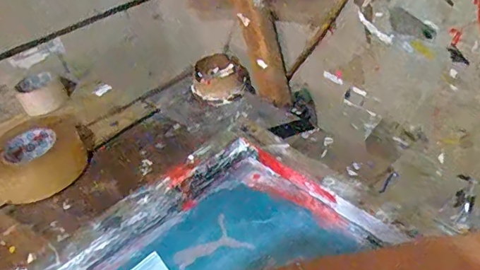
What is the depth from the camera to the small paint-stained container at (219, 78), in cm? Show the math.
Edge pixels: (190, 88), (254, 88)
Actual span parallel to the image plane ≈ 11.4 cm
Span in pixels = 254 - 190 = 64 px
Focal length ≈ 450 px
Distance from the camera = focal length · actual span / span in pixels = 450 · 11.4 / 64 = 80.2 cm
